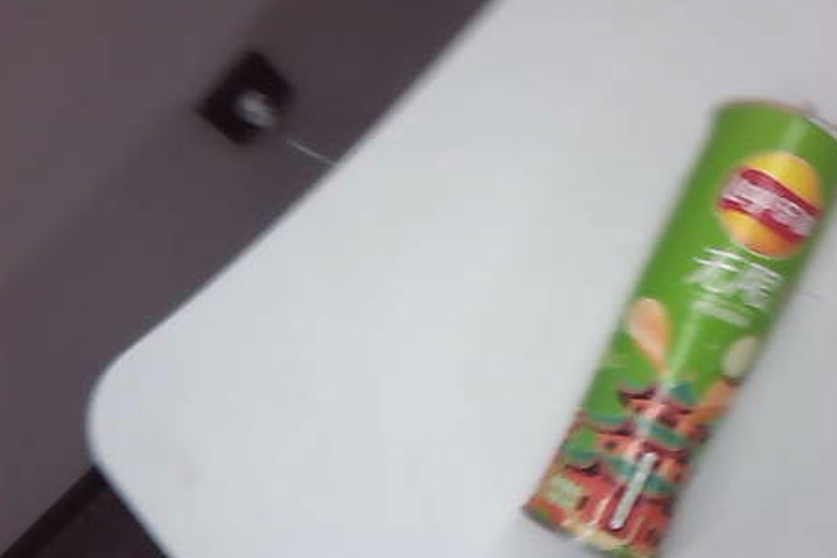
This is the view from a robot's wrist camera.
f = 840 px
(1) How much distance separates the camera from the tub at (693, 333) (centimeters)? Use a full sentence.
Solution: The distance from the camera to the tub at (693, 333) is 35.0 centimeters.
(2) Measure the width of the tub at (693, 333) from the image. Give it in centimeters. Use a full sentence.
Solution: The physical width of the tub at (693, 333) comes out to 5.9 centimeters.
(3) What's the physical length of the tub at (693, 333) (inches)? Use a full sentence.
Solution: The actual length of the tub at (693, 333) is close to 7.9 inches.
